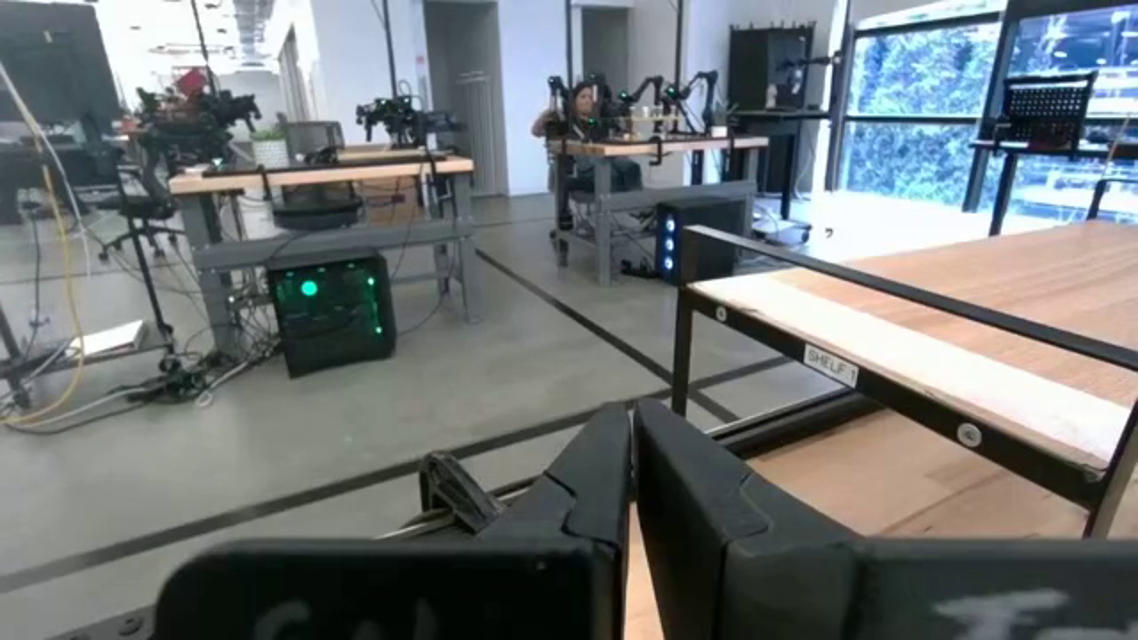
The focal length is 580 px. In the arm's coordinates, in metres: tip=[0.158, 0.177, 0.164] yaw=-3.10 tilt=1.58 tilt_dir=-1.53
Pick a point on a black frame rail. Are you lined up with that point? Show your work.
Black frame rail: pixel (1089, 486)
Spot straight below the gripper: (622, 575)
Offset right in the picture ≈ 0.134 m
Offset up in the picture ≈ 0.037 m
Picture right, in the arm's axes = (cos(yaw), sin(yaw)) = (cos(-3.10), sin(-3.10)) = (-0.999, -0.042)
Picture up, in the arm's axes = (-sin(yaw), cos(yaw)) = (0.042, -0.999)
Move = offset right × picture right + offset up × picture up = 0.134 × (-0.999, -0.042) + 0.037 × (0.042, -0.999) = (-0.132, -0.043) m
Target = tip + move = (0.158, 0.177) + (-0.132, -0.043) = (0.026, 0.134) m
Length of the move = √((-0.132)² + (-0.043)²) = 0.139 m
Lined up (within 0.02 m)? 0.139 ≥ 0.02, so no
